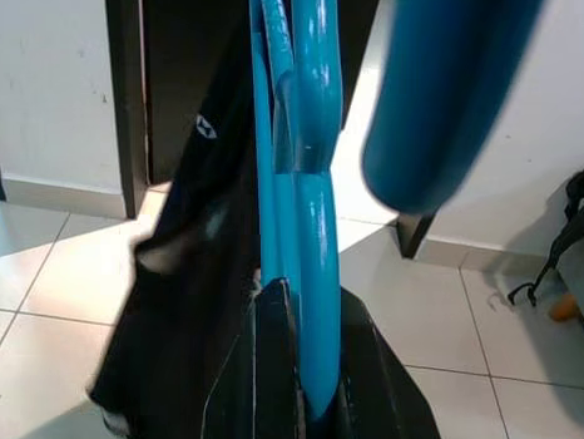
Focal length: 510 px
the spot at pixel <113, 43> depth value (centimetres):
105.8
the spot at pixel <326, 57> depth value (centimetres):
7.5
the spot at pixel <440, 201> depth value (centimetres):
7.6
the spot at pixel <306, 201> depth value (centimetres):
7.7
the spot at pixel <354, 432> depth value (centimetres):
6.4
